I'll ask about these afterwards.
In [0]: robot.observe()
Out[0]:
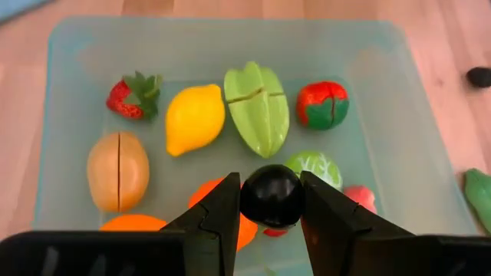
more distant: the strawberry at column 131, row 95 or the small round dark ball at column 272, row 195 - the strawberry
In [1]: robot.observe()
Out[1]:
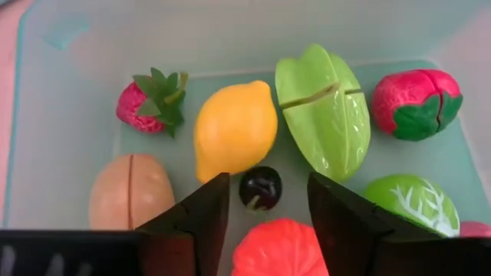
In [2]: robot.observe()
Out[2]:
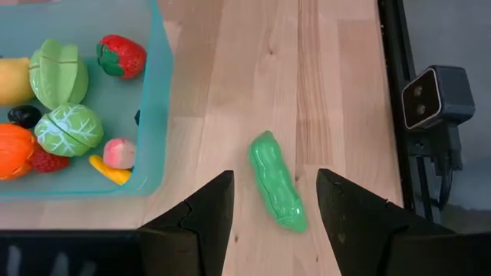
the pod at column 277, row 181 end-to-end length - 8.4cm
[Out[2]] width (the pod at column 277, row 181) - 2.7cm
